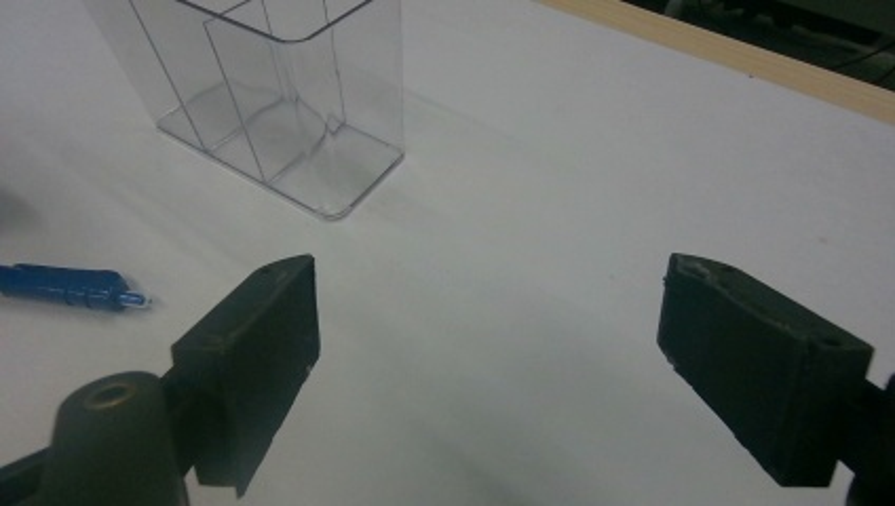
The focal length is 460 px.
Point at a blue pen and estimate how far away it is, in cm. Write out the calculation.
Position in the image: (77, 287)
Endpoints: (73, 304), (76, 271)
Size in pixels = √((76 - 73)² + (304 - 271)²) = 33 px
True size ≈ 1.3 cm
Distance = focal length × true size / size in pixels = 460 × 1.3 / 33 = 18.1 cm
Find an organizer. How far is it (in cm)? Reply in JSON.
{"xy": [264, 76], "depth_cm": 15.8}
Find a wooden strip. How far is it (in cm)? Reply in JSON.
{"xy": [855, 95], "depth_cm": 32.3}
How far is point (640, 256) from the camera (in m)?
0.206
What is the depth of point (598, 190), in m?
0.230
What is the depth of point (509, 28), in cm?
32.3
